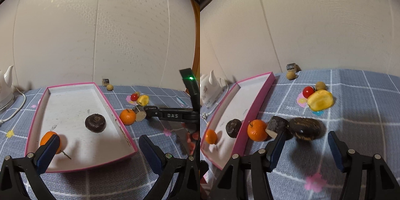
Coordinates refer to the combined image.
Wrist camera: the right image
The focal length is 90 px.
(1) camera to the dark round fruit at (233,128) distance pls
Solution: About 158 mm.
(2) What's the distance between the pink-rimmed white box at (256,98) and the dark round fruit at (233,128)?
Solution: About 86 mm.
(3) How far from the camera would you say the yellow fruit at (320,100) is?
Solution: About 169 mm.
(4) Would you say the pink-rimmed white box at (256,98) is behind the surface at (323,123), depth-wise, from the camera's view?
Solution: Yes.
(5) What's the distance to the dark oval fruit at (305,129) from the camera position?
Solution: About 114 mm.
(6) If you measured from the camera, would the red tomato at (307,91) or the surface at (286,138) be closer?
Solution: The surface at (286,138).
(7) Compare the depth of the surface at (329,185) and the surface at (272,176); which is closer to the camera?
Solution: The surface at (329,185).
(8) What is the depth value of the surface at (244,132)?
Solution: About 152 mm.
